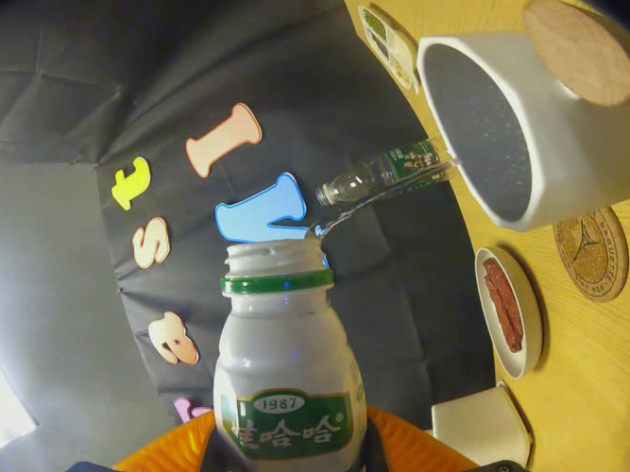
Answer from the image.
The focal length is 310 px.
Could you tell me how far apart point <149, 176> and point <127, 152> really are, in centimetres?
~19.6 centimetres
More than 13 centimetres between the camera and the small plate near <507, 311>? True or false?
True
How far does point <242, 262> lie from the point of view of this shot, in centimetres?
~9.8 centimetres
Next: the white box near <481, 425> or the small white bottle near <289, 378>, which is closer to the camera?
The small white bottle
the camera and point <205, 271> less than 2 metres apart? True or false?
True
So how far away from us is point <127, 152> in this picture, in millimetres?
~1058 millimetres
